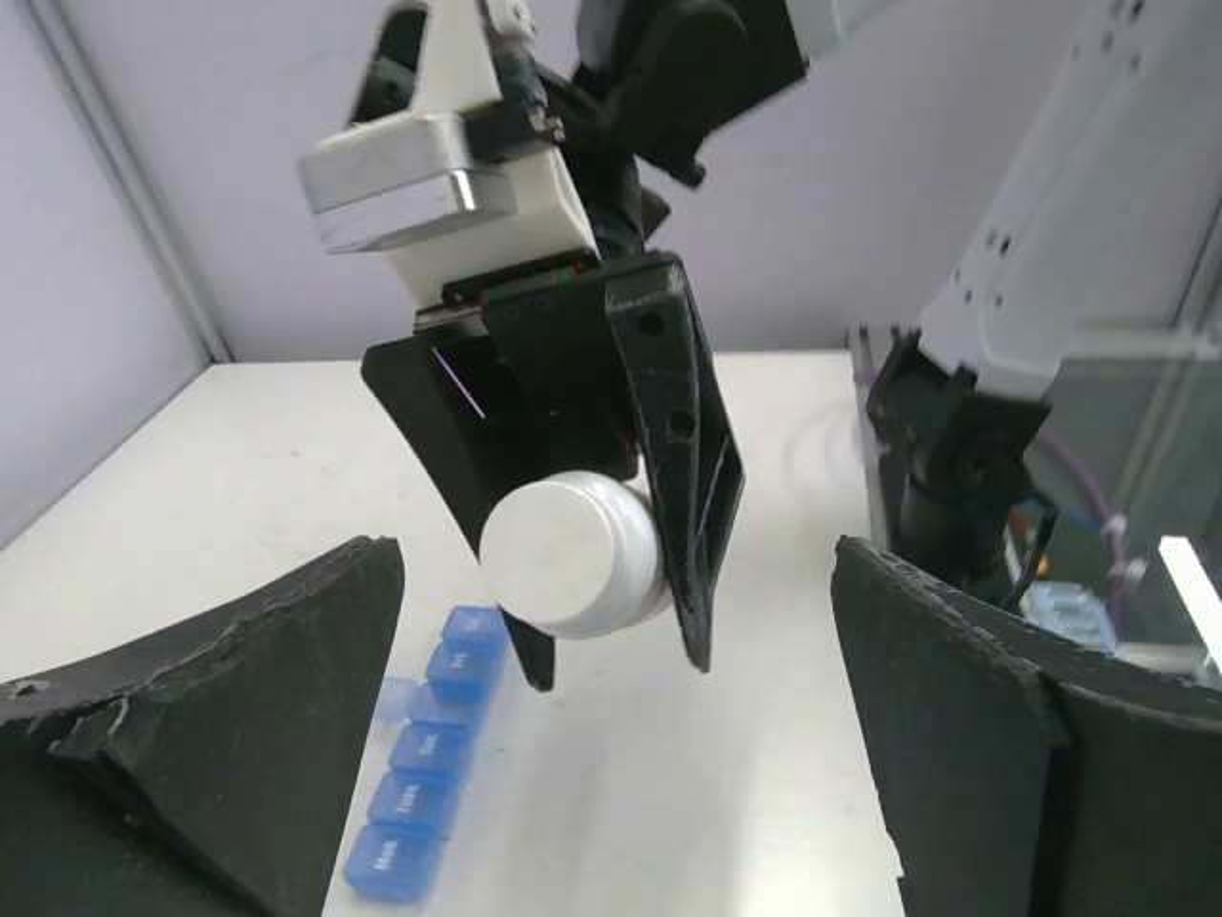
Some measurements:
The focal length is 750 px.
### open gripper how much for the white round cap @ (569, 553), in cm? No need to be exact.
5 centimeters

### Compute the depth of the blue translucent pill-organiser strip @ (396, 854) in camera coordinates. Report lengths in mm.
355 millimeters

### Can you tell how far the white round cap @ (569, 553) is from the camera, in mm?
199 millimeters

